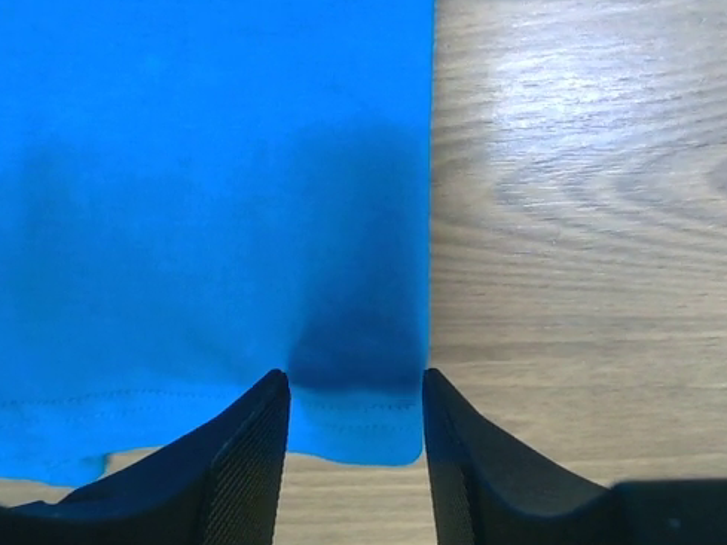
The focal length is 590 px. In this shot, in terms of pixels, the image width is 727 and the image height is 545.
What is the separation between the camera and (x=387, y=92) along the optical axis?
0.119 metres

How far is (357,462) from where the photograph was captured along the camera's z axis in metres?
0.169

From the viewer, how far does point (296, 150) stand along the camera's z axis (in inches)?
4.99

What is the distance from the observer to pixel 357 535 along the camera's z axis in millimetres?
203

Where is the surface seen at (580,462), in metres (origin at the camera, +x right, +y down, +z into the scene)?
(0.068, 0.059, 0.179)

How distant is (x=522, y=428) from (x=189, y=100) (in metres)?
0.126

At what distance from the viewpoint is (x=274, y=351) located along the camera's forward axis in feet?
0.500

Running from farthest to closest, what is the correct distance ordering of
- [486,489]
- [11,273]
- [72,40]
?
[11,273] > [72,40] > [486,489]

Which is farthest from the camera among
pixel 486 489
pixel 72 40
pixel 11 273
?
pixel 11 273

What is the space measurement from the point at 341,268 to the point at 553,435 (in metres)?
0.086

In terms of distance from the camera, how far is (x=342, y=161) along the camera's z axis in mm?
127

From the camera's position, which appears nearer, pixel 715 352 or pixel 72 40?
pixel 72 40

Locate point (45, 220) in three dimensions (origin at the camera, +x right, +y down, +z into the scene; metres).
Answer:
(-0.074, -0.012, 0.138)

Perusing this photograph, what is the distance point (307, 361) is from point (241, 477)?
0.062 m

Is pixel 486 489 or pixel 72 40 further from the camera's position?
pixel 72 40

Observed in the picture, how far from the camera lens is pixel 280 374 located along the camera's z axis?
14.5 centimetres

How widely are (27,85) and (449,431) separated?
10.8cm

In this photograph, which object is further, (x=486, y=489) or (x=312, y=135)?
(x=312, y=135)

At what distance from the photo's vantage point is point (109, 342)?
154mm

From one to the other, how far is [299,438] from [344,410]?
0.058 feet

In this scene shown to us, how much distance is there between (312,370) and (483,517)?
97 millimetres

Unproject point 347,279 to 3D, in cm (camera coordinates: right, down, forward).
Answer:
(-0.4, 0.2, 14.1)

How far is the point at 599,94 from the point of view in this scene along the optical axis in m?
0.120
